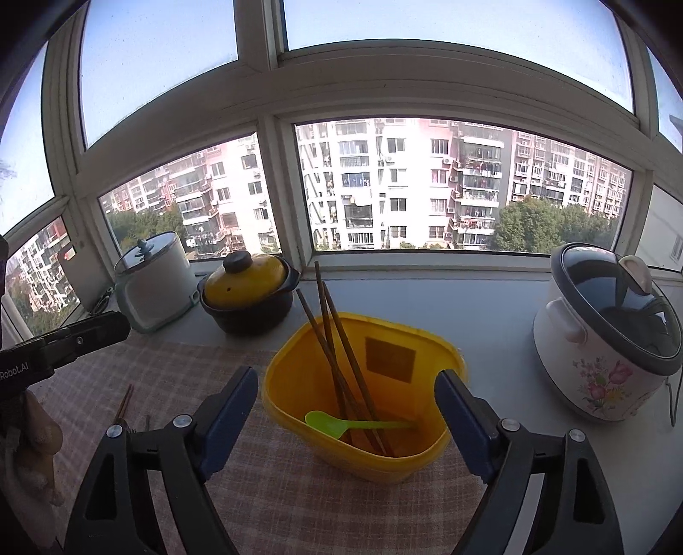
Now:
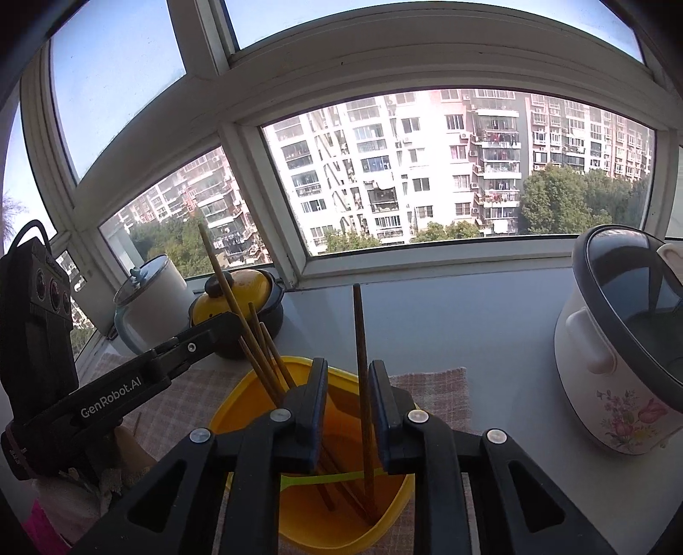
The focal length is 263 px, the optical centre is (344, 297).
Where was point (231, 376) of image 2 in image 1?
[238, 353]
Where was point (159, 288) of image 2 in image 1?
[165, 263]
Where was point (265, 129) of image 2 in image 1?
[296, 128]
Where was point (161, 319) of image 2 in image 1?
[162, 295]
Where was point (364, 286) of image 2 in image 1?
[365, 281]
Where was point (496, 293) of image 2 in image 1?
[481, 295]
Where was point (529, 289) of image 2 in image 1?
[508, 293]
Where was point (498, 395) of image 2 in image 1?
[488, 371]
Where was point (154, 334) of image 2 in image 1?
[153, 309]
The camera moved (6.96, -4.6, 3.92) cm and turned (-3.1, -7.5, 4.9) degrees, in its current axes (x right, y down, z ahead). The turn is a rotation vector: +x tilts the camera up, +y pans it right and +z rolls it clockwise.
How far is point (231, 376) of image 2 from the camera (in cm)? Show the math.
Same point in image 1: (238, 353)
Lens distortion: too large to triangulate
Depth ≈ 37.7 cm
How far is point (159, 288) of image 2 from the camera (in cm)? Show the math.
Same point in image 1: (165, 263)
Lens distortion: too large to triangulate
Depth ≈ 42.7 cm
